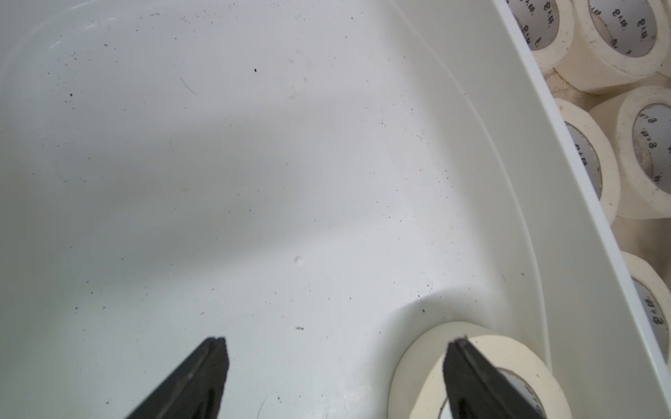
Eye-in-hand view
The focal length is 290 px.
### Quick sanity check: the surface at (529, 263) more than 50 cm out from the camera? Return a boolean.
false

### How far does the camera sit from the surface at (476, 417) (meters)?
0.080 m

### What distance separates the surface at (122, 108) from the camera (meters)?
0.200 m

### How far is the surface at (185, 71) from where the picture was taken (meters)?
0.209 m

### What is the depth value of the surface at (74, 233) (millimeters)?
190 mm

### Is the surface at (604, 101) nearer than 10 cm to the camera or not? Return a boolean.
false

